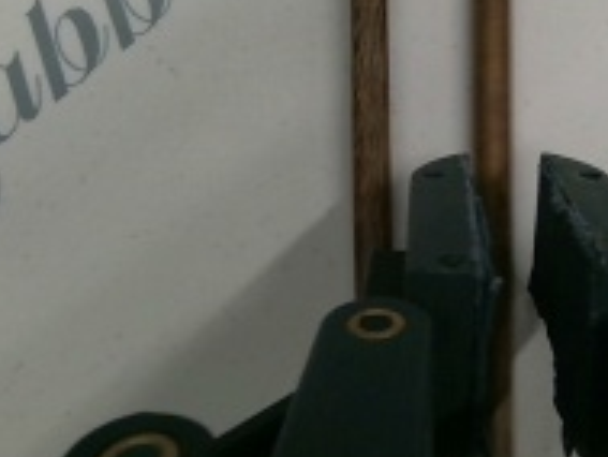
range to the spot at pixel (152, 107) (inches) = 4.9
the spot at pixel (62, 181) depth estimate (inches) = 4.8
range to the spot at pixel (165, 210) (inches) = 4.7
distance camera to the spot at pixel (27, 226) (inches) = 4.8
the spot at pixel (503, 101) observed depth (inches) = 4.6
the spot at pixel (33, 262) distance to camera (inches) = 4.8
